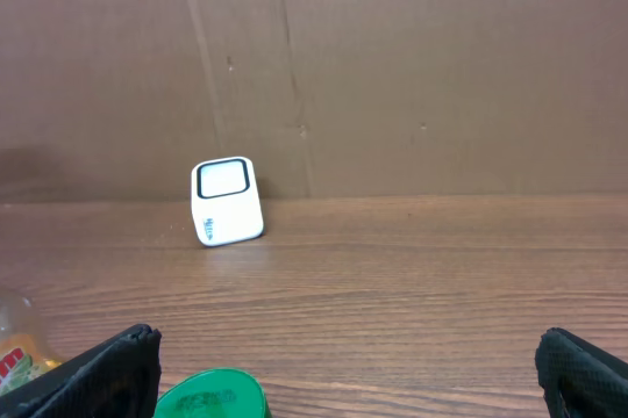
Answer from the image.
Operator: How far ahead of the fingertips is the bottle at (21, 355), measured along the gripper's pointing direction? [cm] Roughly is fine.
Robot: Approximately 10 cm
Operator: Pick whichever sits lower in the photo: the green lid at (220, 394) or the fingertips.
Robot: The green lid at (220, 394)
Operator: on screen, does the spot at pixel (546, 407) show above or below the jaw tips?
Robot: Below
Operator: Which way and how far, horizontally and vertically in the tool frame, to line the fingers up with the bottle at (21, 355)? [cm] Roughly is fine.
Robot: Left: 20 cm and down: 10 cm
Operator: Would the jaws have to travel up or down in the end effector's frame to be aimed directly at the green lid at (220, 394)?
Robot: Down
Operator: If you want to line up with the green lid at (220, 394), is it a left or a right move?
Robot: Left
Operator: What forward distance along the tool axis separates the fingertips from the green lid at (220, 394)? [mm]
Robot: Approximately 73 mm
